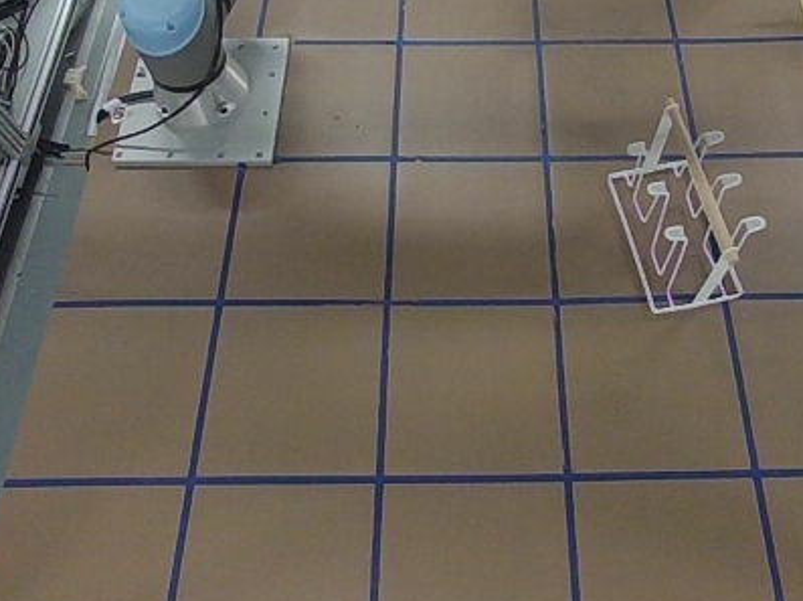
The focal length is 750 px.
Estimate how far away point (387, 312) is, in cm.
105.4
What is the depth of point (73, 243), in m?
1.116
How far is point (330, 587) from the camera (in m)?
0.888
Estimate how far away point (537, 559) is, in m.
0.900
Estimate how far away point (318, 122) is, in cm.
121.9
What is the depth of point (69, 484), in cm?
94.6
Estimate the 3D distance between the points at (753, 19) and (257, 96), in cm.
86.6
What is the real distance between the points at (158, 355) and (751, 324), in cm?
82.2
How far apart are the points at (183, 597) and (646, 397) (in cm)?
62.1
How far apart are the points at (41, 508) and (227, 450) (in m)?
0.232
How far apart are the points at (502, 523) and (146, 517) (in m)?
0.441
